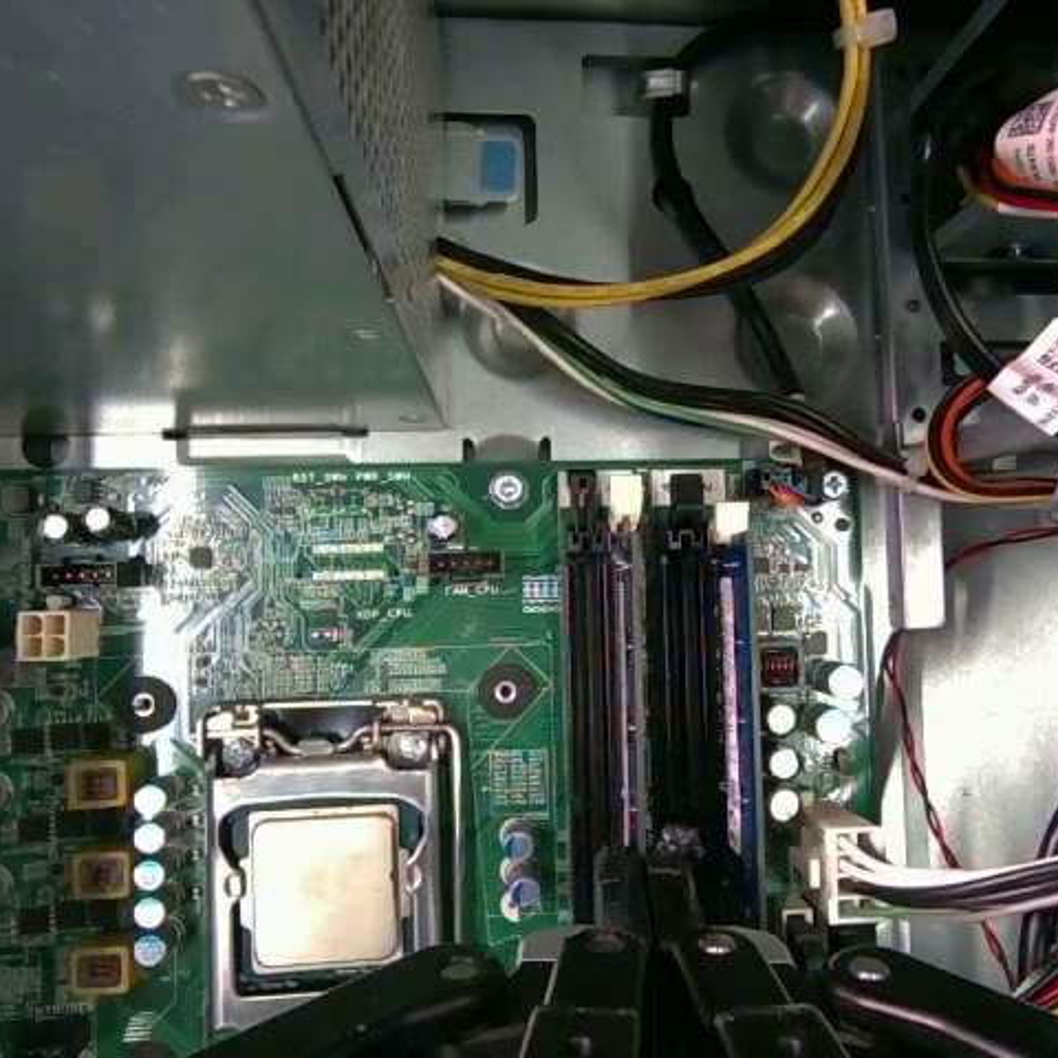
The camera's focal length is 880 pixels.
Euclidean the green motherboard located at x=135, y=655–the square metal processor socket located at x=320, y=869 ... 2 inches
distance from camera to the green motherboard located at x=135, y=655 ... 7 inches
